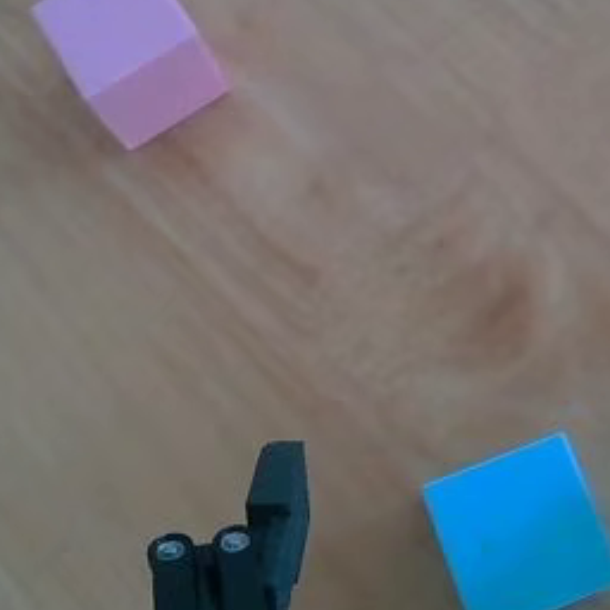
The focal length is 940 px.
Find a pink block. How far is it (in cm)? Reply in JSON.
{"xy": [134, 53], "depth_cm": 21.5}
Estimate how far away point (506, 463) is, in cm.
18.2
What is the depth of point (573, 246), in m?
0.23
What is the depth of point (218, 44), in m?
0.25
